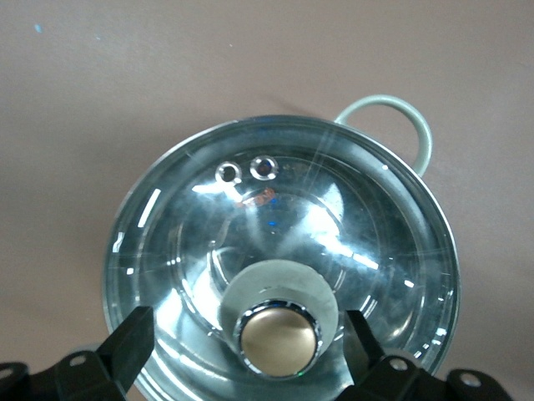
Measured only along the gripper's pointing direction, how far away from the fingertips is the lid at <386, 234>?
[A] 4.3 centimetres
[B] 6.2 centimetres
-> [B] 6.2 centimetres
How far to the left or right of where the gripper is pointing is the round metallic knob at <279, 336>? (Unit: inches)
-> right 0.6 inches
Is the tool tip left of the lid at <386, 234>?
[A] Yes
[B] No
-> [A] Yes
